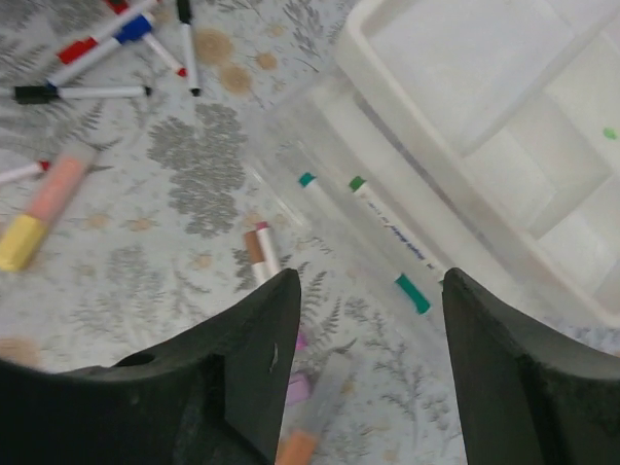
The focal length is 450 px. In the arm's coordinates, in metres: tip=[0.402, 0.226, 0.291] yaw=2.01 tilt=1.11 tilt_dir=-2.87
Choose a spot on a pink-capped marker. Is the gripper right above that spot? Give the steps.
Pink-capped marker: pixel (34, 169)
Spot straight below the gripper: (280, 302)
Error right in the picture: about -0.208 m
Error up in the picture: about 0.108 m
Picture right, in the arm's axes = (cos(yaw), sin(yaw)) = (cos(2.01), sin(2.01)) = (-0.425, 0.905)
Picture up, in the arm's axes = (-sin(yaw), cos(yaw)) = (-0.905, -0.425)
Move = error right * picture right + error up * picture up = -0.208 * (-0.425, 0.905) + 0.108 * (-0.905, -0.425) = (-0.009, -0.234) m
New position = tip + move = (0.402, 0.226) + (-0.009, -0.234) = (0.393, -0.008) m
Distance to move = sqrt((-0.009)^2 + (-0.234)^2) = 0.234 m
Lined up (within 0.02 m)? 0.234 >= 0.02, so no
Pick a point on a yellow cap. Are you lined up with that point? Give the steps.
Yellow cap: pixel (13, 253)
Spot straight below the gripper: (280, 302)
Error right in the picture: about -0.210 m
Error up in the picture: about 0.036 m
Picture right, in the arm's axes = (cos(yaw), sin(yaw)) = (cos(2.01), sin(2.01)) = (-0.425, 0.905)
Picture up, in the arm's axes = (-sin(yaw), cos(yaw)) = (-0.905, -0.425)
Move = error right * picture right + error up * picture up = -0.210 * (-0.425, 0.905) + 0.036 * (-0.905, -0.425) = (0.057, -0.205) m
New position = tip + move = (0.402, 0.226) + (0.057, -0.205) = (0.459, 0.021) m
Distance to move = sqrt(0.057^2 + (-0.205)^2) = 0.213 m
Lined up (within 0.02 m)? 0.213 >= 0.02, so no
